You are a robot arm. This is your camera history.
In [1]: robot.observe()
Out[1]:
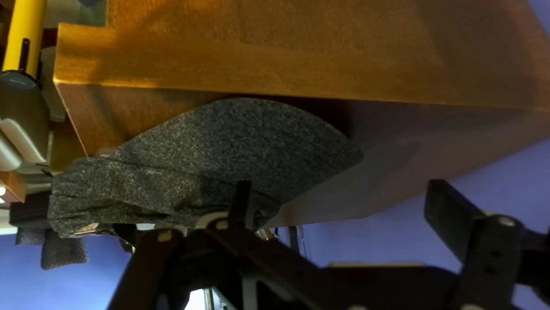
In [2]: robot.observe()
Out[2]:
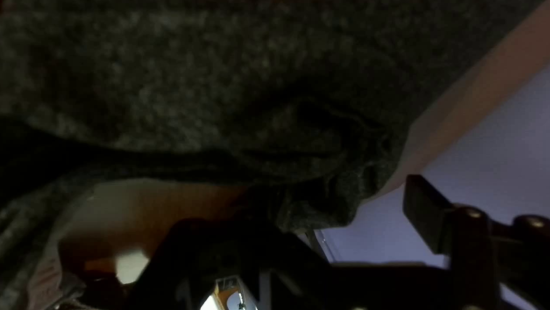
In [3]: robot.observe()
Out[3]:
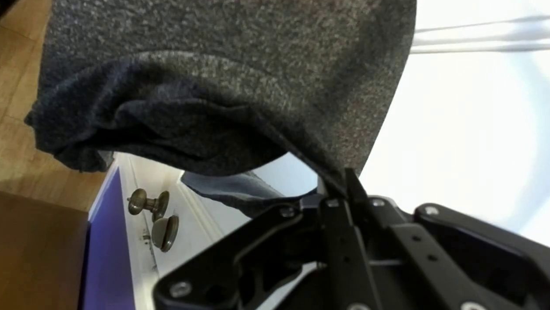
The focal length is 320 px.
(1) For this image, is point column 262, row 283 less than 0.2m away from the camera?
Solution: yep
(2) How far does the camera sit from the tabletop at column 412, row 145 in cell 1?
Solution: Along the camera's viewing axis, the tabletop at column 412, row 145 in cell 1 is 0.269m out.
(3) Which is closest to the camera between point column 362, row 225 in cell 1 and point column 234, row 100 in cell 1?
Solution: Comparing how far point column 362, row 225 in cell 1 and point column 234, row 100 in cell 1 are from the camera, the nearer is point column 234, row 100 in cell 1.
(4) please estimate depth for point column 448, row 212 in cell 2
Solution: Point column 448, row 212 in cell 2 lies at roughly 0.126m from the camera.
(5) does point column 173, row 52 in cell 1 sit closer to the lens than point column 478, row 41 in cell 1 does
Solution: yep
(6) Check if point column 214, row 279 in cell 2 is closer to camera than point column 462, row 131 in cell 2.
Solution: yep
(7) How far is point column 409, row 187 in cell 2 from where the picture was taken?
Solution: Along the camera's viewing axis, point column 409, row 187 in cell 2 is 0.156m out.
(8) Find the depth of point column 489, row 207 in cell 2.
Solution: The depth of point column 489, row 207 in cell 2 is 0.390m.
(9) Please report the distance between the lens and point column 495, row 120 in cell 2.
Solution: The distance from the camera to point column 495, row 120 in cell 2 is 0.356m.
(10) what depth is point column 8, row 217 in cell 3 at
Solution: Judging by eye, point column 8, row 217 in cell 3 is 1.127m from the camera.
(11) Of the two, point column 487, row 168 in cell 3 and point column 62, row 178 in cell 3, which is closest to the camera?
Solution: Of point column 487, row 168 in cell 3 and point column 62, row 178 in cell 3, nearest the camera position is point column 487, row 168 in cell 3.
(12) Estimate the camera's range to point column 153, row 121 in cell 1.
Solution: Looking through the camera, point column 153, row 121 in cell 1 is about 0.170m away.
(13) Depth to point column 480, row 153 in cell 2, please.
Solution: From the lens, point column 480, row 153 in cell 2 is about 0.382m away.
